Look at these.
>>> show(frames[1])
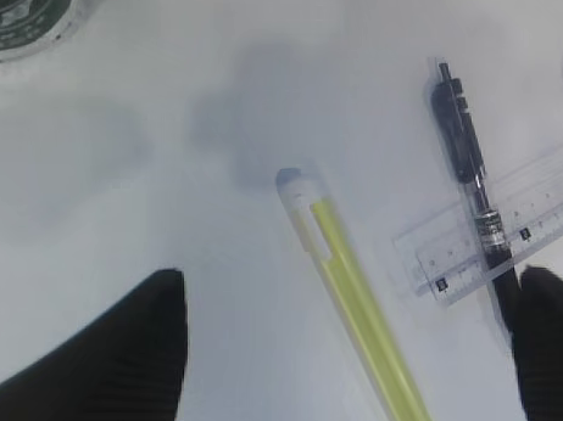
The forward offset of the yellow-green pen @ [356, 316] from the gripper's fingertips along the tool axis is 11.4 cm.
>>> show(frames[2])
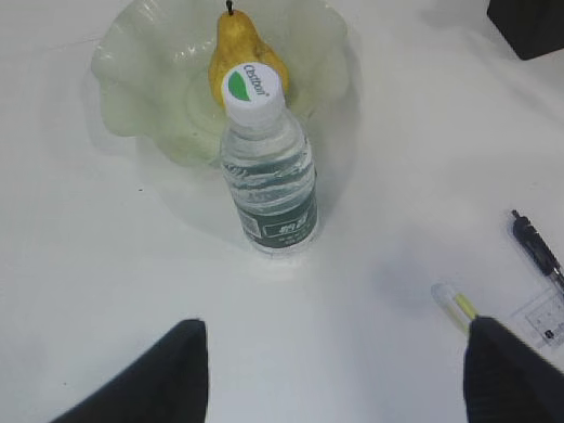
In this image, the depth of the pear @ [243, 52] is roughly 43.4 cm.
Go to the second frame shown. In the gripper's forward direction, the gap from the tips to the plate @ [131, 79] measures 37.7 cm.
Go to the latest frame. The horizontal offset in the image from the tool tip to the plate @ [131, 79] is 17.5 cm left.
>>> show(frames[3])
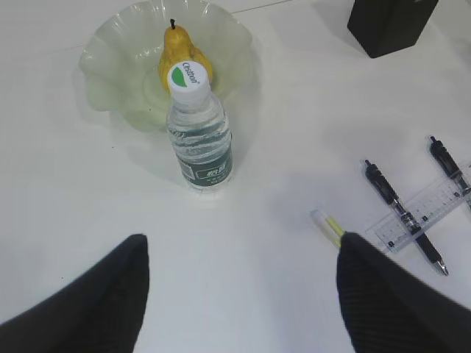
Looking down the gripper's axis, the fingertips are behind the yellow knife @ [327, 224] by 24.7 cm.
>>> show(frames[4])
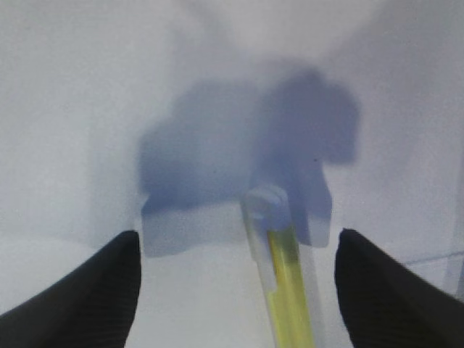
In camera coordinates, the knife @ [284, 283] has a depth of 12.4 cm.
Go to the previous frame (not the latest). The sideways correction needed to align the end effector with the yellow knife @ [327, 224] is 9.7 cm right.
